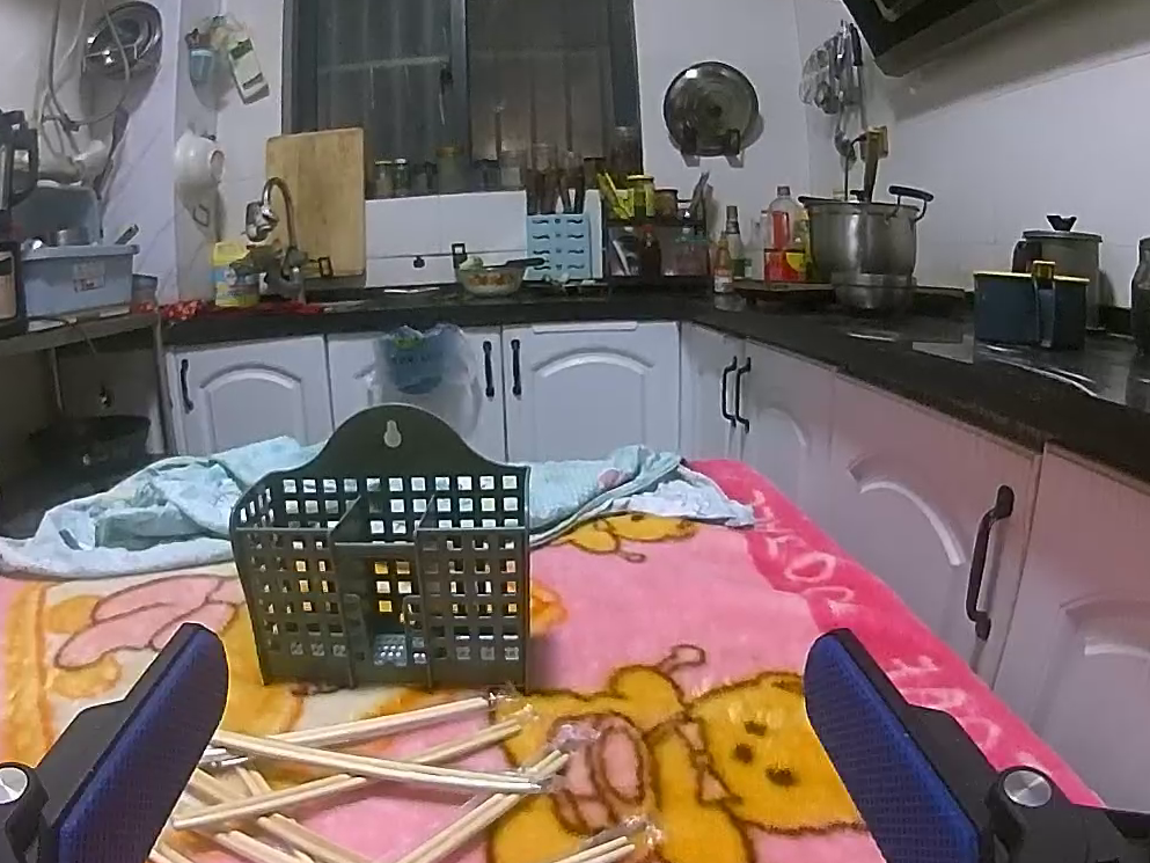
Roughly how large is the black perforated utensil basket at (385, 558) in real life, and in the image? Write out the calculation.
True size ≈ 17.7 cm
Edges: (379, 407), (379, 685)
Apparent size = 685 - 407 = 278 px
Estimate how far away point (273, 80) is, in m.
2.010
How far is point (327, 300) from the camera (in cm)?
205.0
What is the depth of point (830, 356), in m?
0.780
